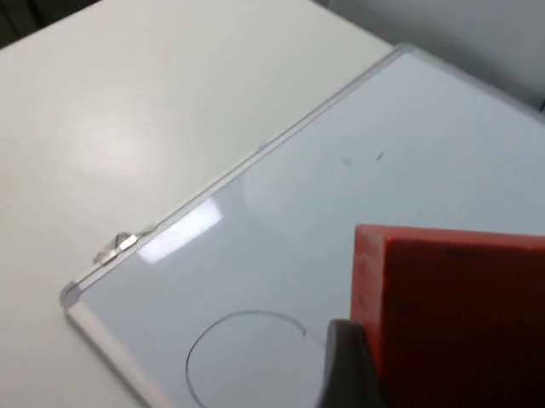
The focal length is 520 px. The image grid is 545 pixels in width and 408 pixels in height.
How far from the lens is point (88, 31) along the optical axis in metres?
0.817

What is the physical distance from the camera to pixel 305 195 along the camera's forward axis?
0.610 metres

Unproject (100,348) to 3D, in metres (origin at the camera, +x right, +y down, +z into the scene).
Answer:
(-0.167, 0.127, 0.508)

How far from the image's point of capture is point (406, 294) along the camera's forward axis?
9.7cm

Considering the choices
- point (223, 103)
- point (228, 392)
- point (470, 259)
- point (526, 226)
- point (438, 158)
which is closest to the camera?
point (470, 259)

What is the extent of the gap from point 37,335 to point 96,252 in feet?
0.345

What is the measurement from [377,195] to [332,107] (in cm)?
15.9

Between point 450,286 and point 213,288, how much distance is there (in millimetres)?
459

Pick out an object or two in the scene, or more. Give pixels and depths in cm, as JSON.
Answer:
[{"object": "red cube", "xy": [460, 315], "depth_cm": 9.6}, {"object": "whiteboard", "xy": [214, 200], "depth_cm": 61.0}, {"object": "circle", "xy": [248, 349], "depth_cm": 50.1}]

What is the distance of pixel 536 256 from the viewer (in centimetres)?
9.6

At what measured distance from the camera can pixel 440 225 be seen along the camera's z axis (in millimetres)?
580

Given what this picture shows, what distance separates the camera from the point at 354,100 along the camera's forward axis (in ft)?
2.316

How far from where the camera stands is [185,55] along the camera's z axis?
0.779 m

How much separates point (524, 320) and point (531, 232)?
1.749ft

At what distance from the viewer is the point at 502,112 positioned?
0.686 meters

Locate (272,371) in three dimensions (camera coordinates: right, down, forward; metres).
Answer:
(0.001, 0.144, 0.487)

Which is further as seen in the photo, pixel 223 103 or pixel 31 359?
pixel 223 103

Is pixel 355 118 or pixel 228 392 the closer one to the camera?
pixel 228 392
